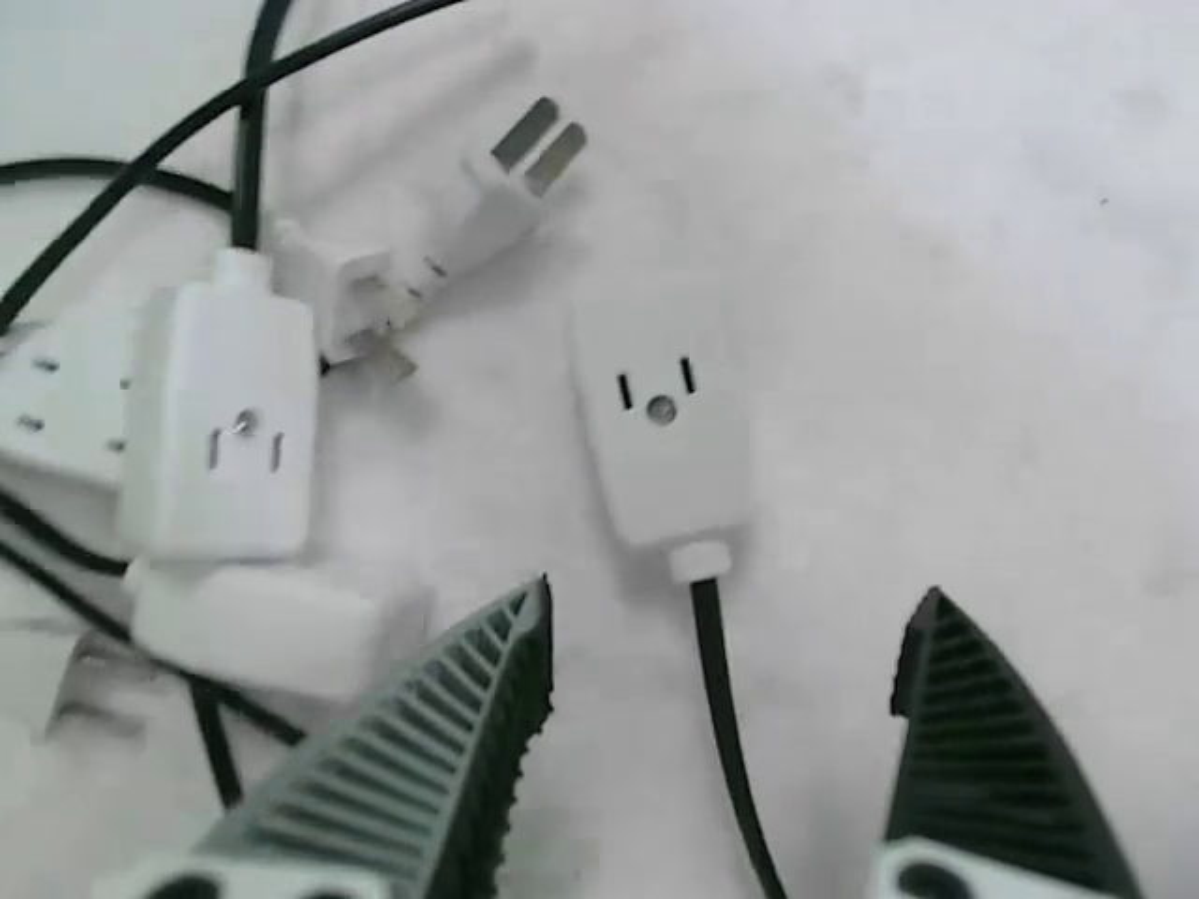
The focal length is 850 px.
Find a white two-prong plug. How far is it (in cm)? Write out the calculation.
Position in the image: (368, 291)
Edges: (302, 299), (561, 175)
Size in pixels = sqrt((561 - 302)**2 + (299 - 175)**2) = 287 px
Real size ~ 5.7 cm
Depth = focal length * real size / size in pixels = 850 * 5.7 / 287 = 16.9 cm
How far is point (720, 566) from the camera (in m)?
0.163
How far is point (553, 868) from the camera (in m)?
0.171
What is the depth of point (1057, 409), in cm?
15.6
